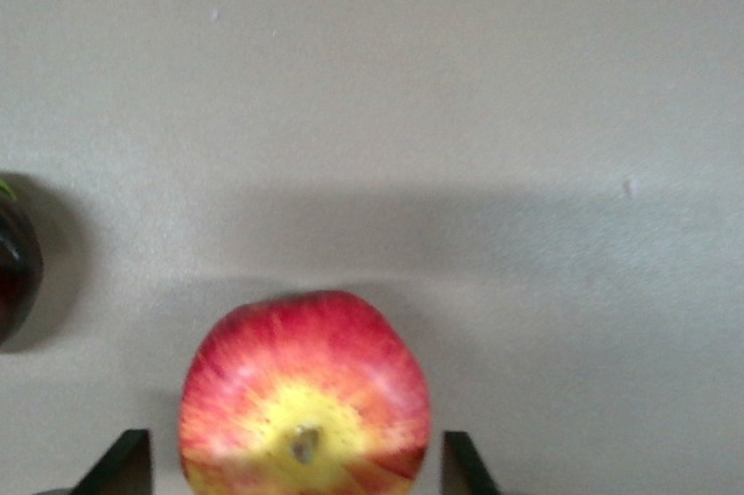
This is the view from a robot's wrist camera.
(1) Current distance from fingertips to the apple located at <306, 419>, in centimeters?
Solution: 4.1 cm
